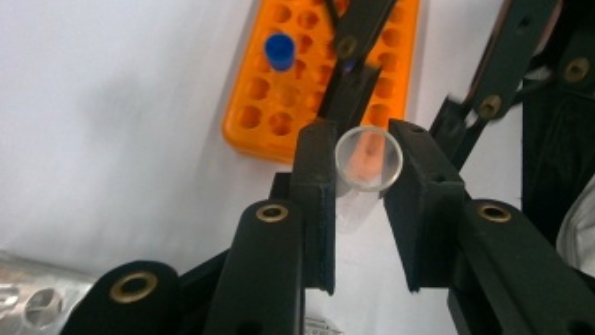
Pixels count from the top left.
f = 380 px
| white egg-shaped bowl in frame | no |
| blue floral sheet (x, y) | blue floral sheet not found |
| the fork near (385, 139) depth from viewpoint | not in the image |
